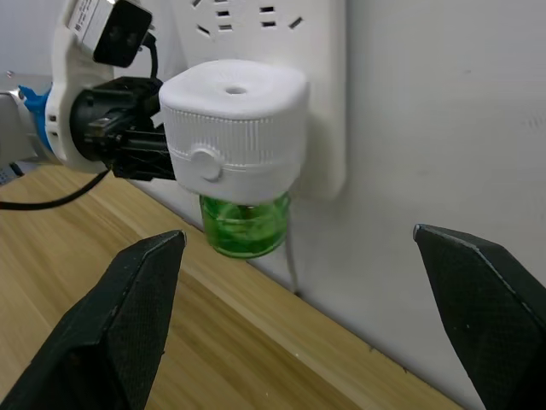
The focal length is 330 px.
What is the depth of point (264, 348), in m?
0.322
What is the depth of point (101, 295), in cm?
6.5
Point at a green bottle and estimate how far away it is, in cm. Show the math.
Position in the image: (243, 232)
Endpoints: (204, 228), (287, 226)
Apparent span = sqrt((287 - 204)^2 + (228 - 226)^2) = 83 px
Physical span ≈ 4.3 cm
Distance = focal length * physical span / apparent span = 330 * 4.3 / 83 = 17.1 cm
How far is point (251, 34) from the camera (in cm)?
17.6
